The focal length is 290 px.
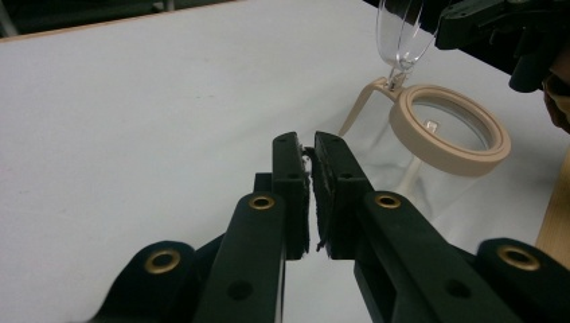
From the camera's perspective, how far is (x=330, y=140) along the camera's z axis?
0.339 feet

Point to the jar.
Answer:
(418, 167)

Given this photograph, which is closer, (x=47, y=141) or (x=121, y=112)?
(x=47, y=141)

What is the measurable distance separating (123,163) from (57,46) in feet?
0.621

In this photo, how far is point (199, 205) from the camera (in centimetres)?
22.1

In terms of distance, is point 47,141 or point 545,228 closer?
point 47,141

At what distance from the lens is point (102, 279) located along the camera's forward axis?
17.4 cm

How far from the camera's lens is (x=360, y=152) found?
0.983ft

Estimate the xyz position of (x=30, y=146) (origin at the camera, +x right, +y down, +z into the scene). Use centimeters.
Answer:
(-19.7, -1.2, 22.4)

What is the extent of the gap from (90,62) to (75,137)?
113mm

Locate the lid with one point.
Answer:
(402, 30)

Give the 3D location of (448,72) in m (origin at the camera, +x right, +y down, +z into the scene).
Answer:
(0.266, -0.144, 0.467)

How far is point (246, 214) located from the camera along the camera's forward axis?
70mm

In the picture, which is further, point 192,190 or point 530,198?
point 530,198

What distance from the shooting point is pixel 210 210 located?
0.723 ft

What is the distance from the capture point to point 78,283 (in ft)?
0.558

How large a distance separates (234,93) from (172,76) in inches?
2.76

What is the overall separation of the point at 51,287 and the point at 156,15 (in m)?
0.366

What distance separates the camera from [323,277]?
0.204 m
